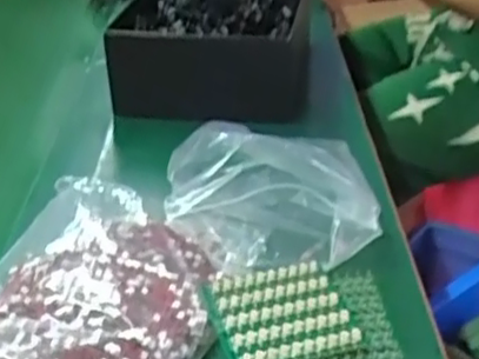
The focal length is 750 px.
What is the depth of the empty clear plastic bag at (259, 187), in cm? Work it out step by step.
Edge pixels: (162, 204), (379, 205)
True span ≈ 14.8 cm
Span in the image = √((379 − 162)² + (205 − 204)²) = 217 px
Distance = focal length × true span ÷ span in the image = 750 × 14.8 ÷ 217 = 51.2 cm
